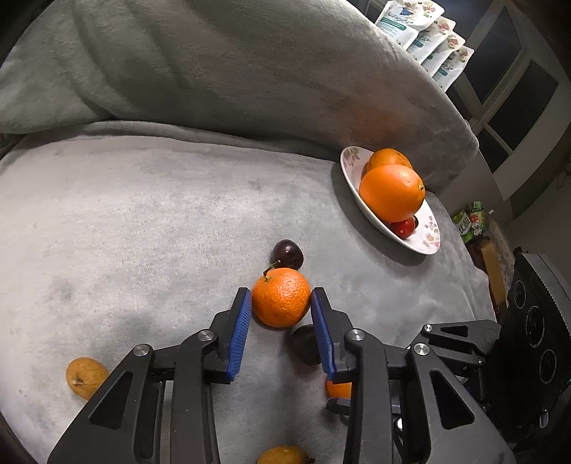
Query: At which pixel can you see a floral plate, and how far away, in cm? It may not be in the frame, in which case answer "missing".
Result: (x=352, y=166), 26 cm
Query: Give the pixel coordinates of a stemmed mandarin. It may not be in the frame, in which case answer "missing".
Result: (x=281, y=298)
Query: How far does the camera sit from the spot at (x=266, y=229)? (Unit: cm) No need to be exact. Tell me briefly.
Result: It's 17 cm away.
